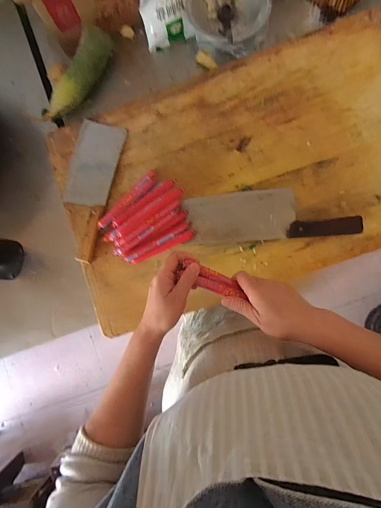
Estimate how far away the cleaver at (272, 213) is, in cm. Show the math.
Endpoints: (193, 231), (361, 217)
Physical span ≈ 31.3 cm
Apparent span = sqrt((361 - 193)^2 + (231 - 217)^2) = 169 px
Focal length ≈ 250 px
Depth = focal length * physical span / apparent span = 250 * 31.3 / 169 = 46.3 cm
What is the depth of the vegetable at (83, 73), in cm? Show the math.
Endpoints: (101, 29), (52, 120)
Physical span ≈ 22.5 cm
Apparent span = sqrt((101 - 52)^2 + (120 - 29)^2) = 103 px
Depth = focal length * physical span / apparent span = 250 * 22.5 / 103 = 54.6 cm
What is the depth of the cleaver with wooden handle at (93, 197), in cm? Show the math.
Endpoints: (119, 127), (80, 261)
Physical span ≈ 26.7 cm
Apparent span = sqrt((119 - 80)^2 + (261 - 127)^2) = 140 px
Depth = focal length * physical span / apparent span = 250 * 26.7 / 140 = 47.7 cm
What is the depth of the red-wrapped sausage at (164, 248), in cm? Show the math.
Endpoints: (129, 263), (194, 233)
Physical span ≈ 13.5 cm
Apparent span = sqrt((194 - 129)^2 + (263 - 233)^2) = 72 px
Depth = focal length * physical span / apparent span = 250 * 13.5 / 72 = 46.9 cm
